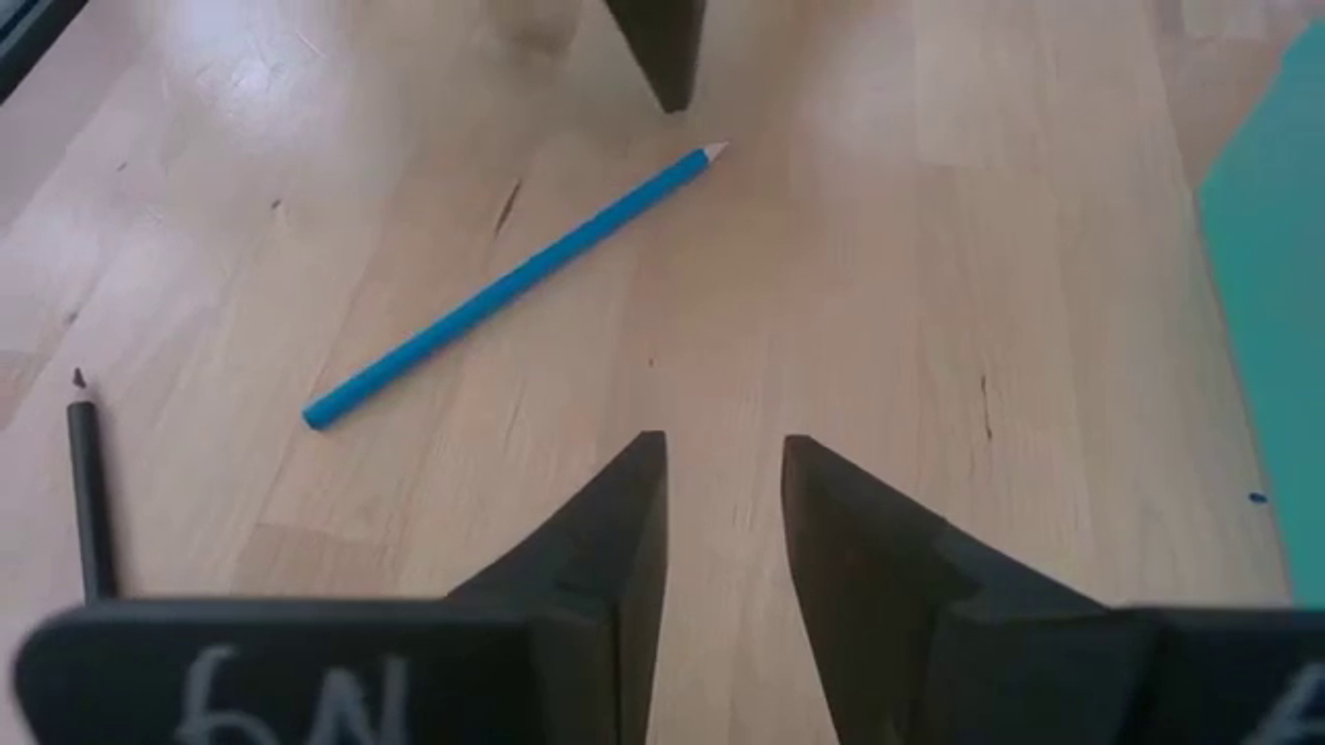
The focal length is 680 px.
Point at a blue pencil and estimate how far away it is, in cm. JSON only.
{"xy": [655, 189], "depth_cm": 24.0}
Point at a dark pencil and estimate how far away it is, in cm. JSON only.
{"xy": [85, 431], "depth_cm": 20.4}
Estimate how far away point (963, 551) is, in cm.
6.9
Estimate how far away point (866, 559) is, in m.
0.074
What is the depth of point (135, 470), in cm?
20.1
